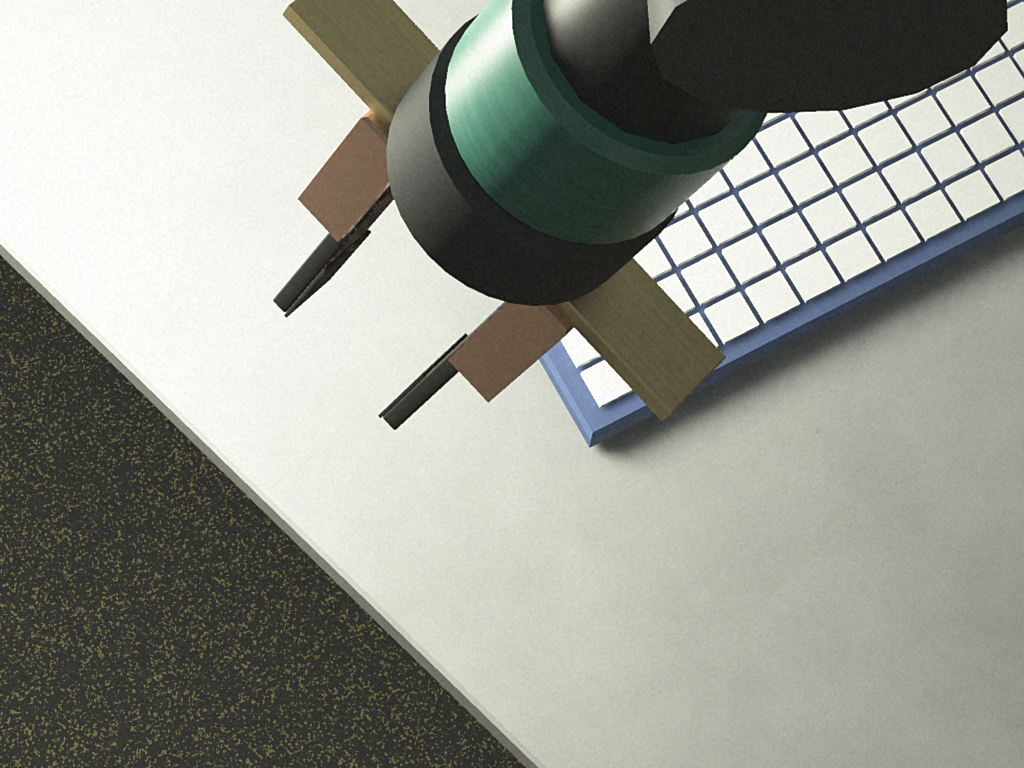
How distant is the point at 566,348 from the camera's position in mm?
985

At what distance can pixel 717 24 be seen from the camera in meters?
0.45

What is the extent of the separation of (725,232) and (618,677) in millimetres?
186

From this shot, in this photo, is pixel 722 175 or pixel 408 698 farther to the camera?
pixel 408 698

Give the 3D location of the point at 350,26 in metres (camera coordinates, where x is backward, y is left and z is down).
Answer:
(-0.593, 0.039, -0.086)

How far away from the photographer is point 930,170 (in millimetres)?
1014

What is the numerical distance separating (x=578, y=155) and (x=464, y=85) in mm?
37

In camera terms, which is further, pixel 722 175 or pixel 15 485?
pixel 15 485

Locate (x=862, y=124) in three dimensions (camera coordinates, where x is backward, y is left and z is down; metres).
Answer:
(-1.020, -0.145, -0.108)

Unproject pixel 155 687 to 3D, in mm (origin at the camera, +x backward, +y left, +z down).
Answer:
(-1867, 271, 230)

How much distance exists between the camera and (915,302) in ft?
3.32

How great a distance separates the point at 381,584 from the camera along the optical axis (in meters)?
0.97

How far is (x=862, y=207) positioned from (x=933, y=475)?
0.11 metres

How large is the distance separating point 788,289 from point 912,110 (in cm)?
9.6

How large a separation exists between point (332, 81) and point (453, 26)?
57mm

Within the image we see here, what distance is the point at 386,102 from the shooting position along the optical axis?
1.934ft

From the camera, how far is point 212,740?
6.085ft

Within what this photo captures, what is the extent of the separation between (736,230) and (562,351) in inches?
3.46

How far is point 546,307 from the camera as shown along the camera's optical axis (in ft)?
1.95

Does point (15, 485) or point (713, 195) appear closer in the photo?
point (713, 195)

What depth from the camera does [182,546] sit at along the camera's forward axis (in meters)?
1.90
